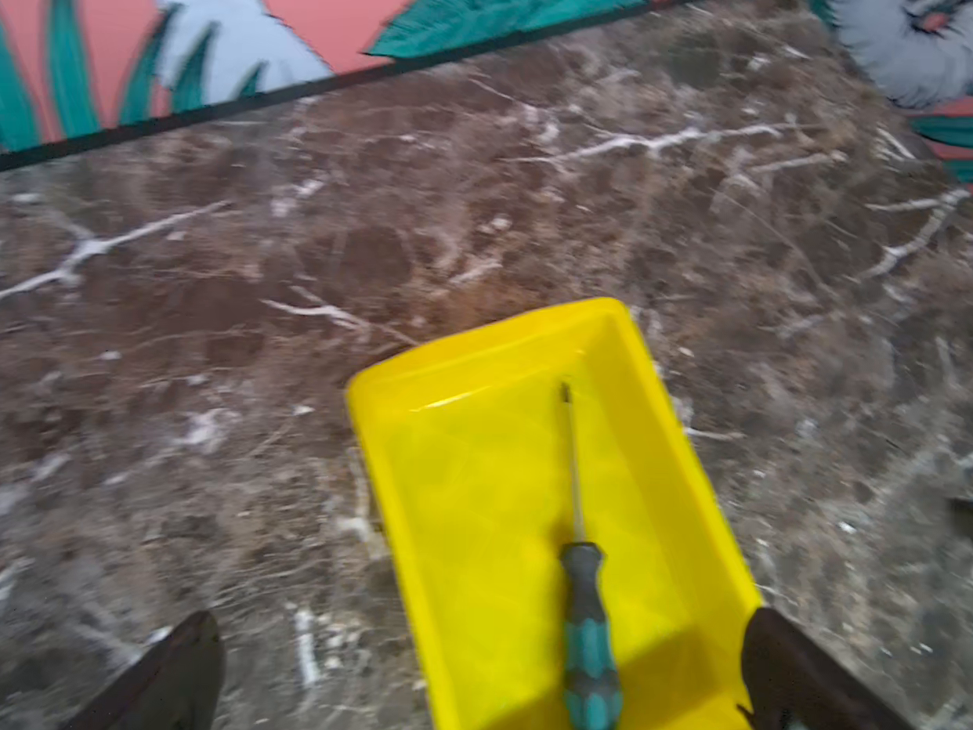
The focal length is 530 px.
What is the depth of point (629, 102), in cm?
50.3
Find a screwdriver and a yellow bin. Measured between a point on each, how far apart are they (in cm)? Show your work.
Screwdriver: pixel (595, 699), depth ≈ 28.6 cm
Yellow bin: pixel (459, 422), depth ≈ 35.8 cm
Difference across the image ≈ 15.2 cm
Depth difference = 35.8 - 28.6 = 7.2 cm
Distance = √(difference across the image² + depth difference²) = √(15.2² + 7.2²) = 16.8 cm
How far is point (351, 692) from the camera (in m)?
0.304
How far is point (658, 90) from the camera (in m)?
0.516
